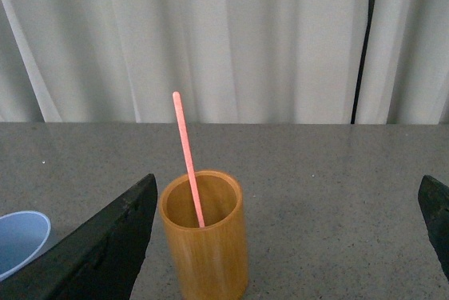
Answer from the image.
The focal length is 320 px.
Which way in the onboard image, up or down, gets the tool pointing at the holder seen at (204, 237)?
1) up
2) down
2)
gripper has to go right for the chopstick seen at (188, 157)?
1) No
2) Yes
1)
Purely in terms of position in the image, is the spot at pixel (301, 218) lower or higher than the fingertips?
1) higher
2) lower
2)
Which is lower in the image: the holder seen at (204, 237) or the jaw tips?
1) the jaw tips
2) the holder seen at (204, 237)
2)
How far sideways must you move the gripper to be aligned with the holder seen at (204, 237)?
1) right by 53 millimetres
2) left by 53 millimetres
2)
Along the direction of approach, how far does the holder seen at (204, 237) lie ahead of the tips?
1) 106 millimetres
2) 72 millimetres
1)
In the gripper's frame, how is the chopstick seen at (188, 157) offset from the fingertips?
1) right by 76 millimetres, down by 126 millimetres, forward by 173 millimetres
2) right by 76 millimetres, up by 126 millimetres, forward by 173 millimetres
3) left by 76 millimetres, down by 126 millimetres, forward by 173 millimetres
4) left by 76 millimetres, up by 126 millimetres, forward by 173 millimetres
3)
